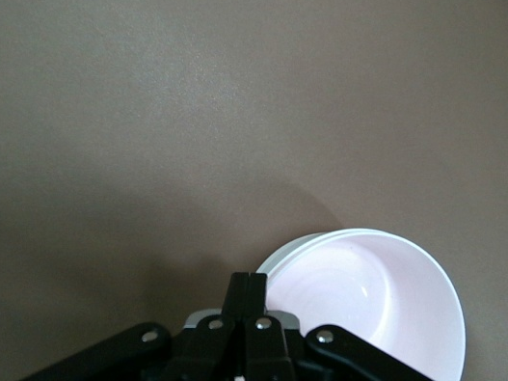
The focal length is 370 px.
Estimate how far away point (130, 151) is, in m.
0.19
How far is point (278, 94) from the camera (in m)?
0.21
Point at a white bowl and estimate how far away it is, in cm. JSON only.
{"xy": [368, 282], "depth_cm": 21.5}
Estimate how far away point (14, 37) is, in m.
0.18
